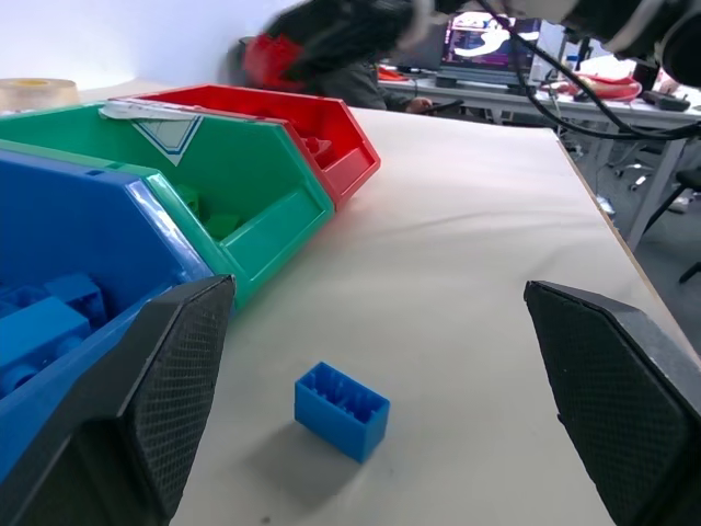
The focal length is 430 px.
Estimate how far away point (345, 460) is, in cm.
15.1
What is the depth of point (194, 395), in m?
0.076
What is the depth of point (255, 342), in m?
0.198
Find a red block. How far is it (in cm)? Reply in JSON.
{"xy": [322, 147], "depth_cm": 30.6}
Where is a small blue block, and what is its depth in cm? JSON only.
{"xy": [336, 408], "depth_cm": 14.5}
